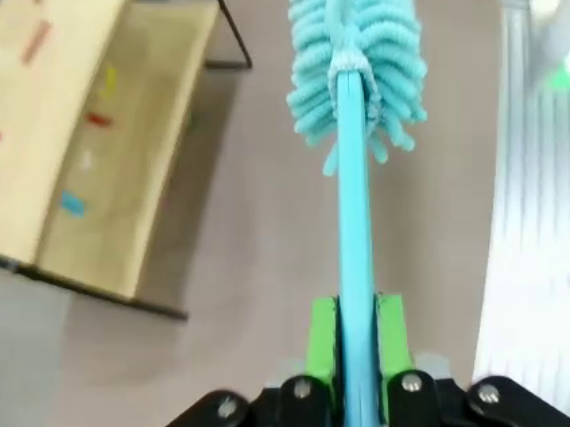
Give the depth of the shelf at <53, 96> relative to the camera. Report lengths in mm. 400 millimetres or so.
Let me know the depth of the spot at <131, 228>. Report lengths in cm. The spot at <131, 228> sits about 55.1 centimetres away.
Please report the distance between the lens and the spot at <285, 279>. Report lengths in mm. About 667 millimetres.
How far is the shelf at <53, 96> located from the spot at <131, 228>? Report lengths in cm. They're about 19.6 centimetres apart.
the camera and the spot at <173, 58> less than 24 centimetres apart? No
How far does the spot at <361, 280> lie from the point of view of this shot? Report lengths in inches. Depth: 5.6 inches.
